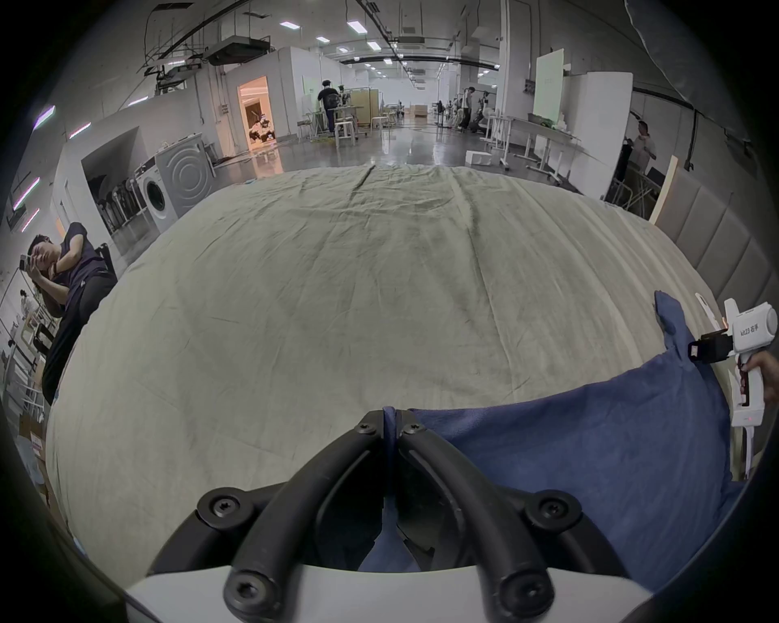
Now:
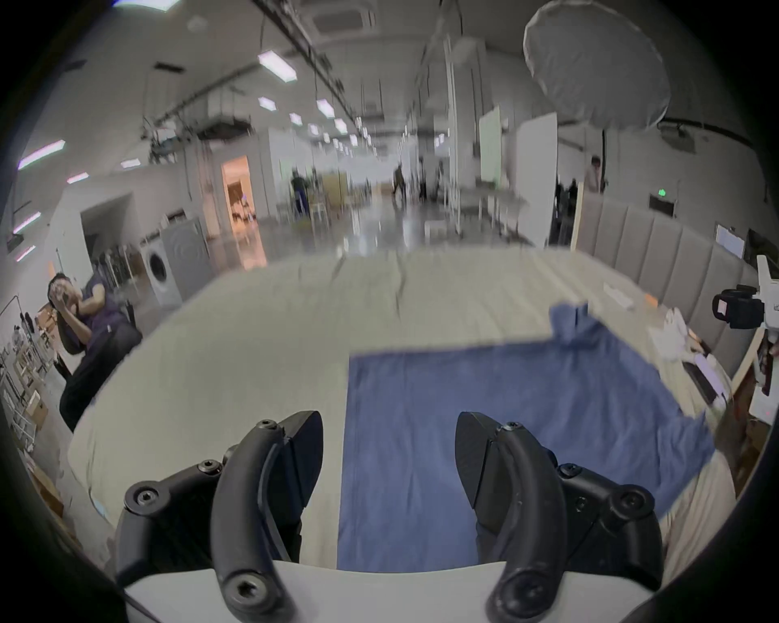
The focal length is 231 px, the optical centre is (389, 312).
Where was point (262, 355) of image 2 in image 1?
[198, 349]
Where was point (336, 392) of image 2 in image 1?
hidden
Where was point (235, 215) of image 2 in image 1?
[253, 134]
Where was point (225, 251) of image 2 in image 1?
[241, 170]
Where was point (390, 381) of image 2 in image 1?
hidden
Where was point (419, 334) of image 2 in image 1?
[522, 340]
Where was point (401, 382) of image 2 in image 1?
hidden
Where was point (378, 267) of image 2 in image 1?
[423, 185]
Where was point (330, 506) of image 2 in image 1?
out of view
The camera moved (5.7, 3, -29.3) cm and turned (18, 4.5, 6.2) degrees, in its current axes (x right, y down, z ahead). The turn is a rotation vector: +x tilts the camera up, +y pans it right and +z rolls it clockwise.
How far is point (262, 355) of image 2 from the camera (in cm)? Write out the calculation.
Match in image 1: (198, 349)
Lens distortion: too large to triangulate
Depth ≈ 45.1 cm
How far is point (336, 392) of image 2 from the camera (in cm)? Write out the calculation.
Match in image 1: hidden, so can't triangulate
Depth ≈ 36.4 cm
